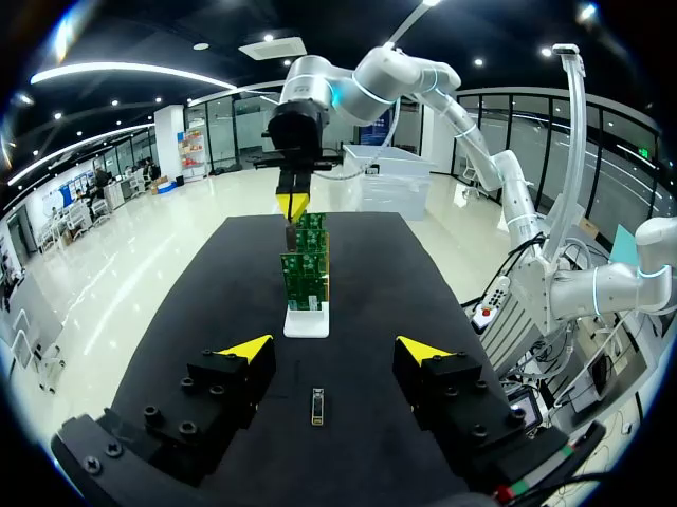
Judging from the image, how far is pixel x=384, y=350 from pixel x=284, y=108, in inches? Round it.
Around 16 inches.

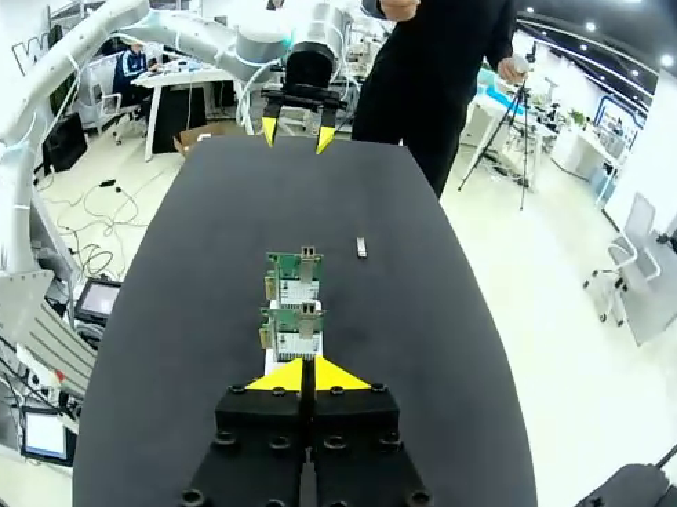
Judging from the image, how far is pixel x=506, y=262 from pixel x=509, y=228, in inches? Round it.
Around 17 inches.

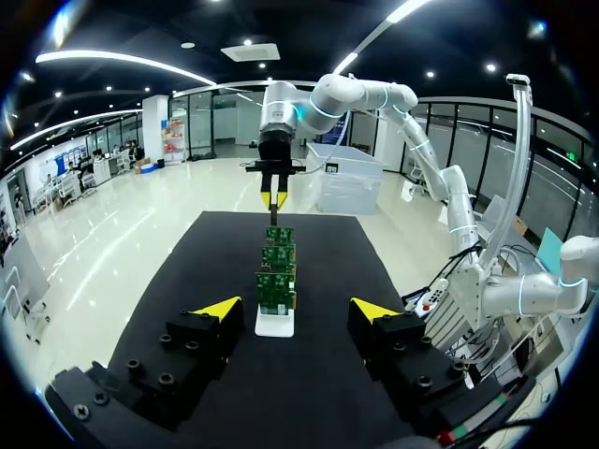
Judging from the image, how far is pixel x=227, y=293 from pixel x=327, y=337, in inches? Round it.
Around 10 inches.

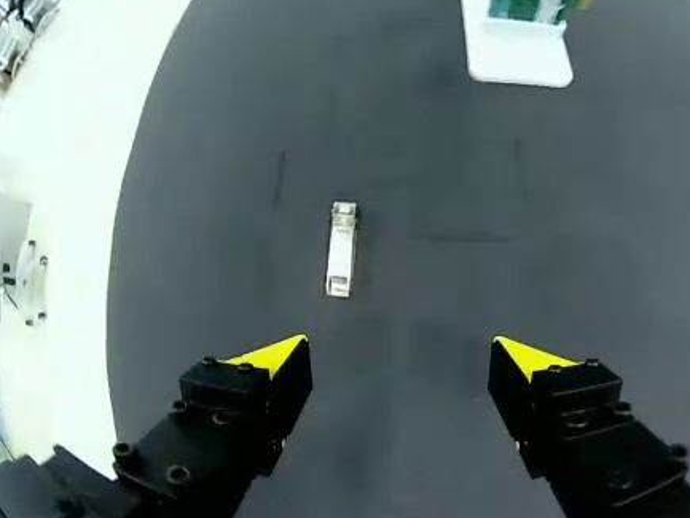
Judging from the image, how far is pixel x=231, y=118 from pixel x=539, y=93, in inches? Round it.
Around 9 inches.

